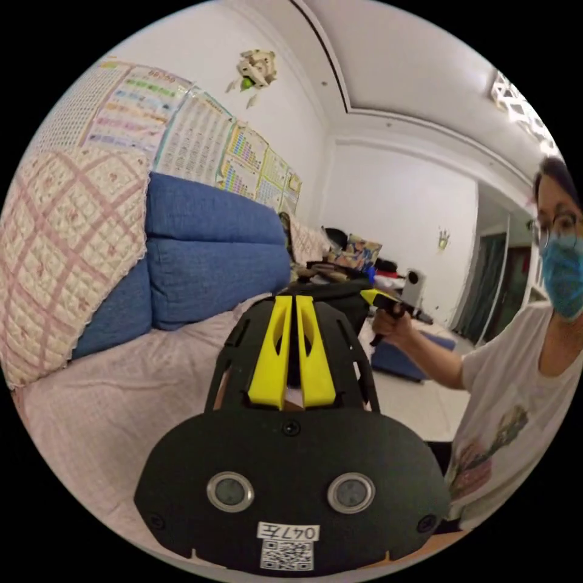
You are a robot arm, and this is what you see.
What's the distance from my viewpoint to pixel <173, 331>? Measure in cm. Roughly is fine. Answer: 58
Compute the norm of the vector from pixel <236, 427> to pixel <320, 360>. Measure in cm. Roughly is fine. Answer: 5
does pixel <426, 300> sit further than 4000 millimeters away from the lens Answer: No.
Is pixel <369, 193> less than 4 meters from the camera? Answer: Yes.
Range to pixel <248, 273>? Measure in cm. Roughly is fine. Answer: 94
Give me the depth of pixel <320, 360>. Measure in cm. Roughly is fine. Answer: 8
